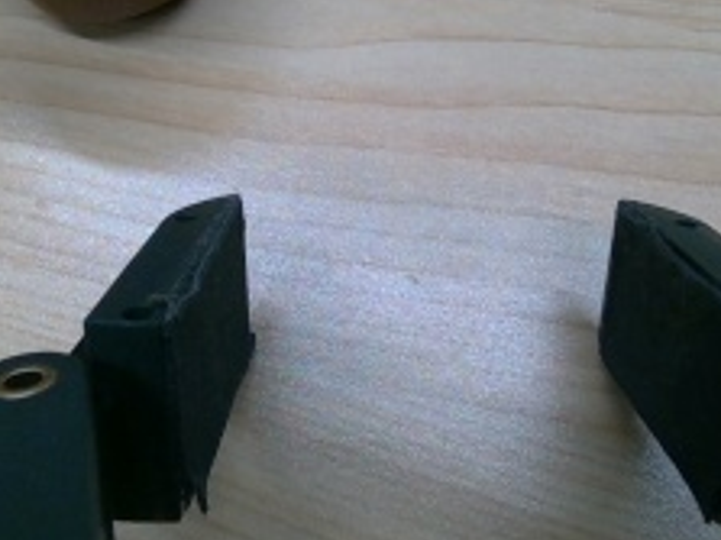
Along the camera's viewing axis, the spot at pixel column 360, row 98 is 5.1 in out.
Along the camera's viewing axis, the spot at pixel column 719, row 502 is 2.8 in out.
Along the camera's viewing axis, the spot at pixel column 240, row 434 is 4.0 in out.
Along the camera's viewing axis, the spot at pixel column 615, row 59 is 5.2 in out.
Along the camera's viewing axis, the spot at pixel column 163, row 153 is 4.9 in out.
